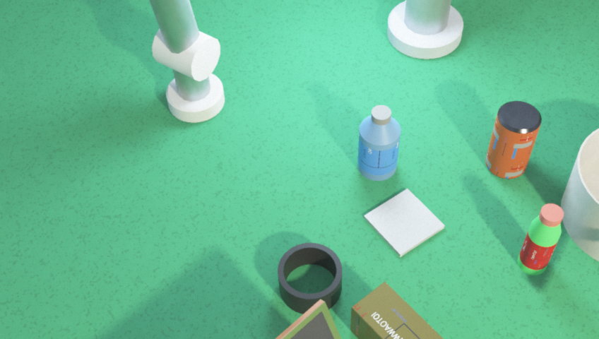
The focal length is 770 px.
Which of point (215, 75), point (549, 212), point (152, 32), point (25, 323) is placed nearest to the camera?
point (549, 212)

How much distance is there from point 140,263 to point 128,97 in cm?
35.3

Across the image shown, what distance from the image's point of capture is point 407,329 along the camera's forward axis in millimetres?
1009

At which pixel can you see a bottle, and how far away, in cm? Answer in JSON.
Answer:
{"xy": [378, 145], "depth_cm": 117.7}

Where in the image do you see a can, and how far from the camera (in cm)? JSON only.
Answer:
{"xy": [513, 139], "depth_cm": 116.3}

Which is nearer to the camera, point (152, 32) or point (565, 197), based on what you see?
point (565, 197)

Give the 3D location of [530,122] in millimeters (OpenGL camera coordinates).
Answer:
(349, 71, -1155)

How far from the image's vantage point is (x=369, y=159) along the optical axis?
47.70 inches

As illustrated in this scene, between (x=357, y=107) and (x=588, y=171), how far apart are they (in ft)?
1.298

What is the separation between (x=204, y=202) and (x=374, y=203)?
10.74 inches

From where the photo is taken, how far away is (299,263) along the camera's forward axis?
3.758 feet

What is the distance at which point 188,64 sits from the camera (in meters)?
1.225

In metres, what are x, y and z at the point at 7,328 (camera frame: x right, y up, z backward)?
(-0.422, -0.229, -1.106)

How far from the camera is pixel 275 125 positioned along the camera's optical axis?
4.359ft

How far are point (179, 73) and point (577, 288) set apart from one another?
2.323ft

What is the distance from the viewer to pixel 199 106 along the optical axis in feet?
4.307

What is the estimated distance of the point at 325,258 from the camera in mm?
1129

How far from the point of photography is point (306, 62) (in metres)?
1.421

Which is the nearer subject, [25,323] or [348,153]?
[25,323]
